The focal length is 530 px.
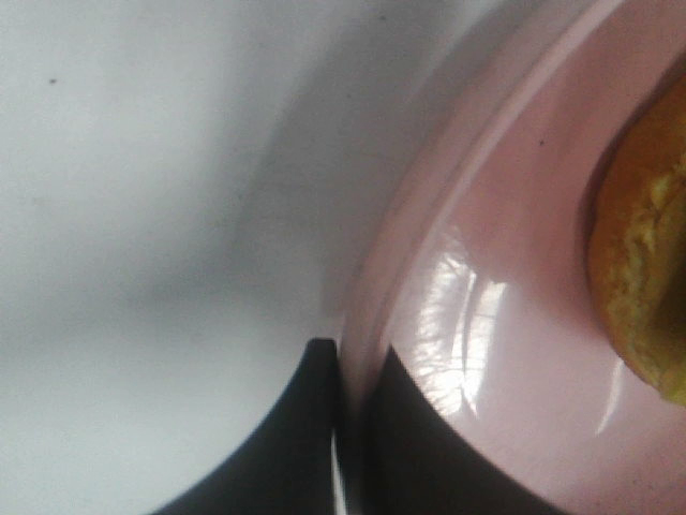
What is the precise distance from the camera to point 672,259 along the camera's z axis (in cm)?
12.0

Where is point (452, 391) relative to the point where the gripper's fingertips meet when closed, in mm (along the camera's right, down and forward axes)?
(26, 6, 8)

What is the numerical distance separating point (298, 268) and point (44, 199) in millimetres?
55

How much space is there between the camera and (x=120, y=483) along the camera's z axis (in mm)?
136

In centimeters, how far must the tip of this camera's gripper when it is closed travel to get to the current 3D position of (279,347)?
2.3

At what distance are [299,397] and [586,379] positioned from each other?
3.48 inches

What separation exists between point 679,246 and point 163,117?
113 mm

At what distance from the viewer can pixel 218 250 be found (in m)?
0.119

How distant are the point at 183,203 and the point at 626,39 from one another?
0.098 m

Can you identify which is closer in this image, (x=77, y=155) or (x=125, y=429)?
(x=77, y=155)

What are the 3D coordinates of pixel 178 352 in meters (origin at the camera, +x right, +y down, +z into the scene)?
(-0.039, 0.027, 0.126)

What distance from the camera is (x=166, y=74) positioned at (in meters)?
0.101

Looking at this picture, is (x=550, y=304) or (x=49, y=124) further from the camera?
(x=550, y=304)

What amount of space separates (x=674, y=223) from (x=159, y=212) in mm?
110

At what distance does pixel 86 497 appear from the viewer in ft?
0.442

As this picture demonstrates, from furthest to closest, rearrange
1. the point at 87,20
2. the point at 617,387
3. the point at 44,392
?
the point at 617,387
the point at 44,392
the point at 87,20

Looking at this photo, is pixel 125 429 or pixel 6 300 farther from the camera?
pixel 125 429

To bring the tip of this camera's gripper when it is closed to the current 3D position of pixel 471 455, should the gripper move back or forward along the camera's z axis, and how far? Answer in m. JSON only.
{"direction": "back", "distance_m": 0.046}

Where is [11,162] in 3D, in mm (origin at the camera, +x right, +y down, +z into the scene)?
(-60, -14, 99)

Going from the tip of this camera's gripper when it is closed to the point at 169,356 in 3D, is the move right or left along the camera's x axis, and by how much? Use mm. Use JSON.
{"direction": "left", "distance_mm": 41}

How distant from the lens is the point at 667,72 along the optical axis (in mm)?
117

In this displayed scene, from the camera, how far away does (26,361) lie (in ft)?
0.376

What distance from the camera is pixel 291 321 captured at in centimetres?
13.3

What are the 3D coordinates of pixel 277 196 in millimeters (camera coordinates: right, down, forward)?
(-15, -9, 119)

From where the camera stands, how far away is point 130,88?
10.0cm

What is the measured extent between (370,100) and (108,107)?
0.173ft

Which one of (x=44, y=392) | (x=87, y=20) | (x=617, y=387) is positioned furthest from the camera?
(x=617, y=387)
